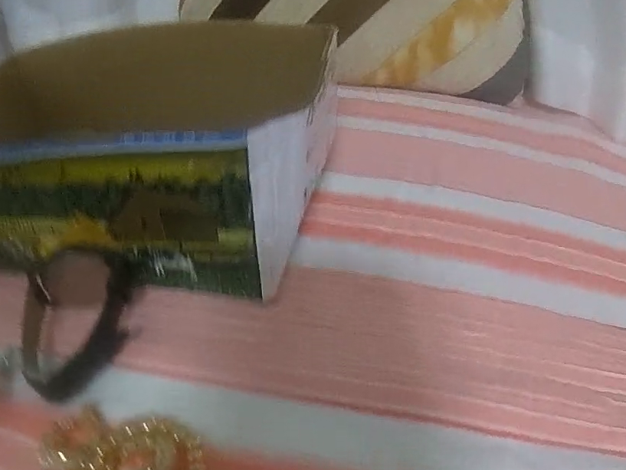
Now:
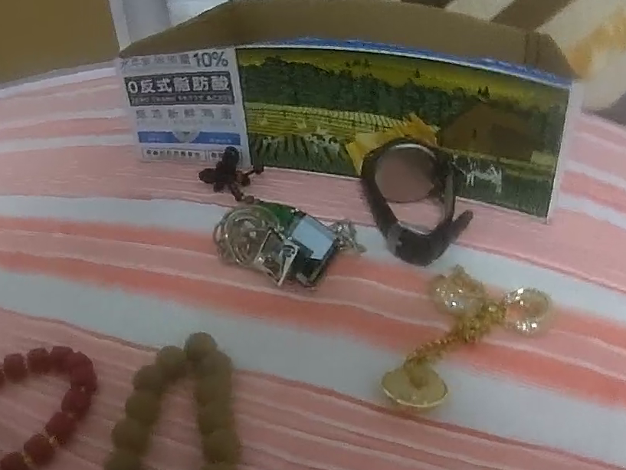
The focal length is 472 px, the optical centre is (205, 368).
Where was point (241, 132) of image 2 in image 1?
out of view
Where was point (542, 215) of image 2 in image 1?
[256, 296]
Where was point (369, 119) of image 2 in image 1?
[43, 223]
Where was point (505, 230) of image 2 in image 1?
[197, 328]
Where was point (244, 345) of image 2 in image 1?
out of view
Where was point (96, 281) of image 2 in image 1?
out of view
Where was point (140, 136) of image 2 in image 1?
out of view
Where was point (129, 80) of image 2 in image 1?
out of view
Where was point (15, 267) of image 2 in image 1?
out of view
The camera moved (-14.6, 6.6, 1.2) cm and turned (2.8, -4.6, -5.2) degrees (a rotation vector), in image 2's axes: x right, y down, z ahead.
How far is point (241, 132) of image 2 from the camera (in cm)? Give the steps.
In image 1: out of view, so can't triangulate
Depth by eye ≈ 26.1 cm
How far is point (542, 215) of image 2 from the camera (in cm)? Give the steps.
In image 1: (256, 296)
Lens distortion: too large to triangulate
Depth by eye ≈ 20.5 cm
